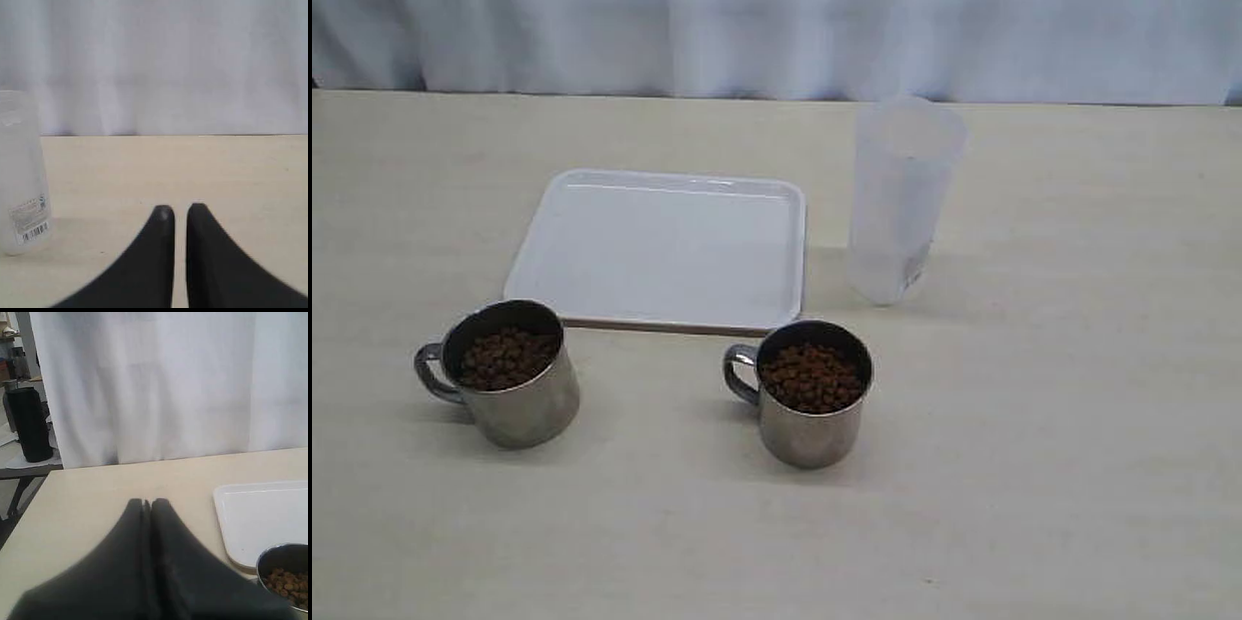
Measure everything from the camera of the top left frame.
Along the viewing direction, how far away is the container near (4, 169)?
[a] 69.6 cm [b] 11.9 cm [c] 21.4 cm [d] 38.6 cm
[d]
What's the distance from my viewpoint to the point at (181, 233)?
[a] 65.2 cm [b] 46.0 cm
[b]
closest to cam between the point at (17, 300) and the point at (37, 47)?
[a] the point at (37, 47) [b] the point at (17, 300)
[b]
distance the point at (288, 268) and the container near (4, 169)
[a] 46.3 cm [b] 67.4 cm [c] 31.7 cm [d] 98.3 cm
[c]
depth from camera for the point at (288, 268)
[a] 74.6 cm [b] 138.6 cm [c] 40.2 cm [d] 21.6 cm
[c]
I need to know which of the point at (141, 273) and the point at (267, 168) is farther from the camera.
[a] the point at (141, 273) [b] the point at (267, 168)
[b]
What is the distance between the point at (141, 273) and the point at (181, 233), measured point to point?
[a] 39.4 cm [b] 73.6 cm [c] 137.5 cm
[a]
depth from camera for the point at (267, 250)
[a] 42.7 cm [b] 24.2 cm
[a]
